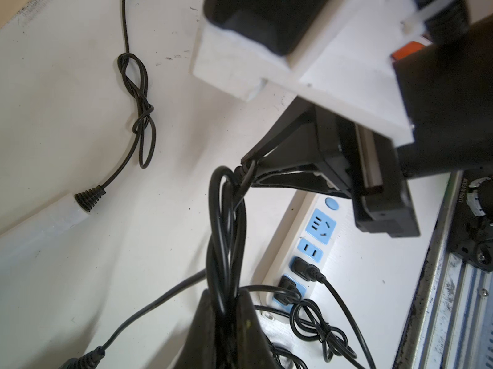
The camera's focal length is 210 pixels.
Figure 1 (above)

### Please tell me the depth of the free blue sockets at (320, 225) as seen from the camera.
about 28.3 cm

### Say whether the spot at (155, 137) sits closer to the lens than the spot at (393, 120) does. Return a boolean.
false

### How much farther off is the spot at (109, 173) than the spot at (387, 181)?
about 16.7 cm

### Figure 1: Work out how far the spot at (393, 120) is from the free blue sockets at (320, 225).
about 21.7 cm

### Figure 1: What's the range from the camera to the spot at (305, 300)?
about 24.2 cm

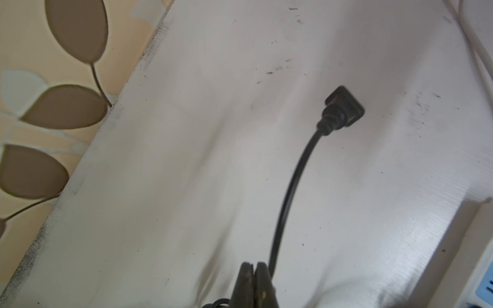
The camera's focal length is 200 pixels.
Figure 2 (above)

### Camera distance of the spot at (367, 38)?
about 26.1 cm

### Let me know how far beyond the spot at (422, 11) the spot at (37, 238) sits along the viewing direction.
about 7.2 cm

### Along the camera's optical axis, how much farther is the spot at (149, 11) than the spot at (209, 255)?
about 8.4 cm

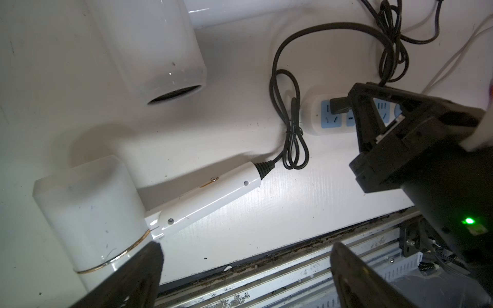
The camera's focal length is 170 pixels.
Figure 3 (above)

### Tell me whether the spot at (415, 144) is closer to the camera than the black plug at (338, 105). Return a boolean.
true

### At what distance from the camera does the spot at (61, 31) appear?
about 16.3 cm

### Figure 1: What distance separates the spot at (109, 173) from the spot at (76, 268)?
about 11.6 cm

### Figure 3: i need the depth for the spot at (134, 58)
about 13.3 cm

